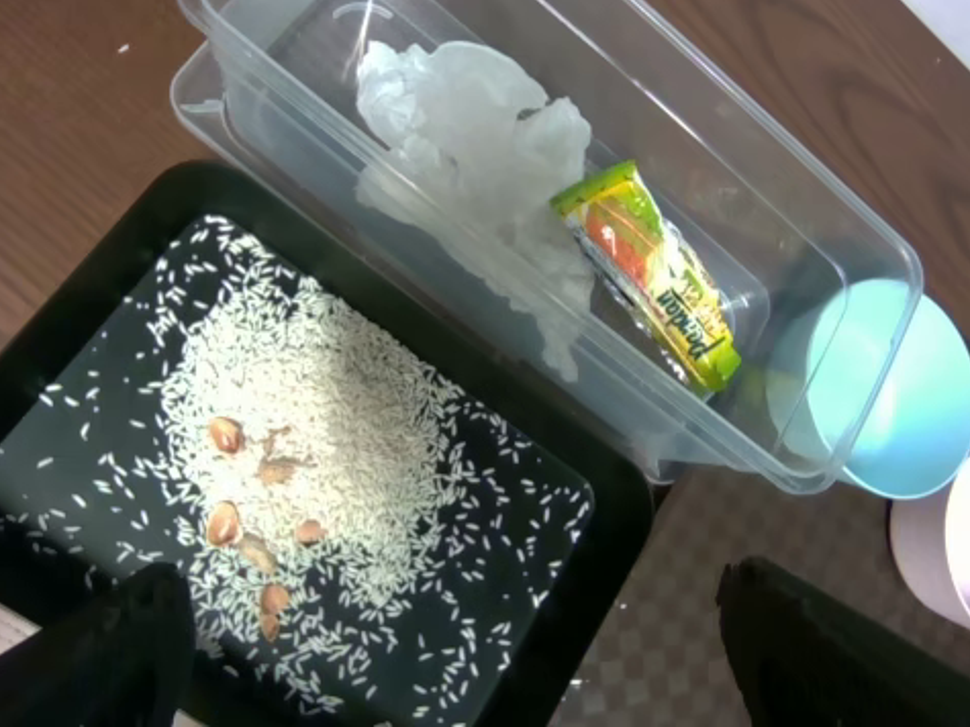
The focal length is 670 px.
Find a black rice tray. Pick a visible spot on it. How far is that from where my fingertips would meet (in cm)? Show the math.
Where the fingertips would meet: pixel (445, 596), depth ≈ 9.5 cm
Black rice tray: pixel (431, 523), depth ≈ 32.4 cm
Forward = object depth - fingertip depth = 32.4 - 9.5 = 22.9 cm
Right of the fingertips ≈ -0.9 cm
Down from the fingertips ≈ 4.5 cm
Straight-line distance = sqrt(forward^2 + right^2 + down^2) = sqrt(22.9^2 + (-0.9)^2 + 4.5^2) = 23.4 cm
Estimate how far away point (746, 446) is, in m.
0.27
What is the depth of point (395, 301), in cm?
32.7
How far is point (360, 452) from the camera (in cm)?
31.9
